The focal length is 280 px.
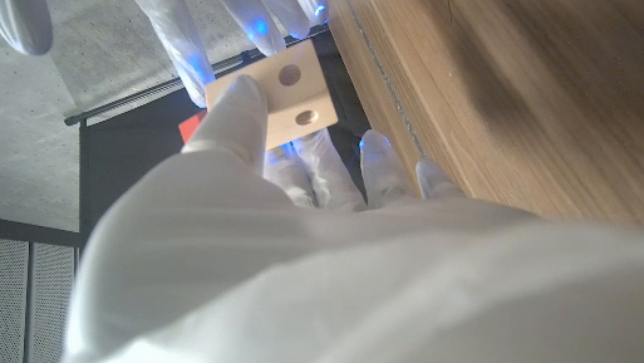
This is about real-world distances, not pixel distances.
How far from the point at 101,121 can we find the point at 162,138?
0.789 feet

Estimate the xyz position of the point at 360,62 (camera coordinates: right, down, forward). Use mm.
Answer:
(78, -214, 547)

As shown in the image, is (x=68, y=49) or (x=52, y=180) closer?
(x=68, y=49)

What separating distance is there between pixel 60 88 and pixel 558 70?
114.2 cm

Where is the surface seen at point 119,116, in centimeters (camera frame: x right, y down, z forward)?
(-63.0, -18.7, 92.8)

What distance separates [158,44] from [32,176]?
772 millimetres

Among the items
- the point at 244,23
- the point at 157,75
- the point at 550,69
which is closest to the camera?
the point at 550,69

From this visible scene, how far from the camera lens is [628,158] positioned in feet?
0.364

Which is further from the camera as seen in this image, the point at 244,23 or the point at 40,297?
the point at 40,297

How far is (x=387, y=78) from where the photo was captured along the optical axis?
41.5 cm

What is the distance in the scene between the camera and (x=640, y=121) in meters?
0.102

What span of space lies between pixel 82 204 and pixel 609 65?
1084 millimetres

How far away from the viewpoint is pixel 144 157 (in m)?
0.856

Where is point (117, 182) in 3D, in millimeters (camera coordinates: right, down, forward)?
(-581, 4, 843)

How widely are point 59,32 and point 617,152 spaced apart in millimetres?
1036

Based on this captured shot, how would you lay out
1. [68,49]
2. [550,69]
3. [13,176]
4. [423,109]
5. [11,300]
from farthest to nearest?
1. [11,300]
2. [13,176]
3. [68,49]
4. [423,109]
5. [550,69]

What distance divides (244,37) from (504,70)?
0.852m

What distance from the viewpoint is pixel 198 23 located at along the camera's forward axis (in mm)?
815

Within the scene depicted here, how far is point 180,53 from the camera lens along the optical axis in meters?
0.168

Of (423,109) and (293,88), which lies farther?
(423,109)

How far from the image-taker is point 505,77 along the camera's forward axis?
17.0 centimetres

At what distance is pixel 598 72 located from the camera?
0.371ft

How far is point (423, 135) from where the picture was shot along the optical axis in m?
0.346
